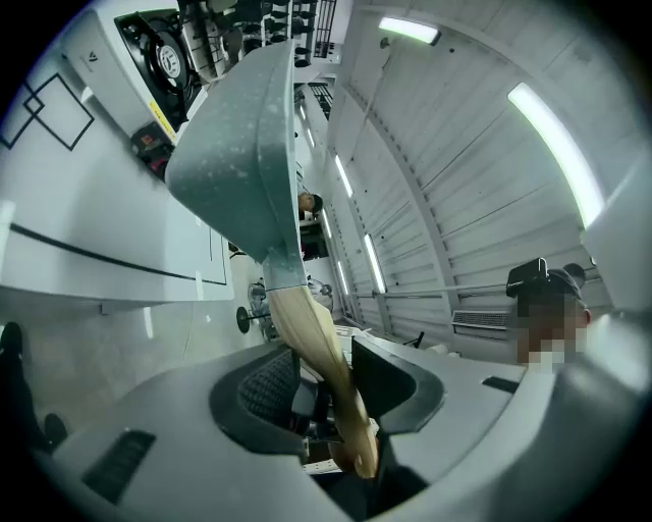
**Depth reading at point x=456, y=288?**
1.47 metres.

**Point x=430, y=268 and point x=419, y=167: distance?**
1.54 metres.

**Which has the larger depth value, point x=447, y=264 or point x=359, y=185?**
Point x=359, y=185.

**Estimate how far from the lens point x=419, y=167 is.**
1.85 metres.

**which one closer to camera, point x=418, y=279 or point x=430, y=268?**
Point x=430, y=268.

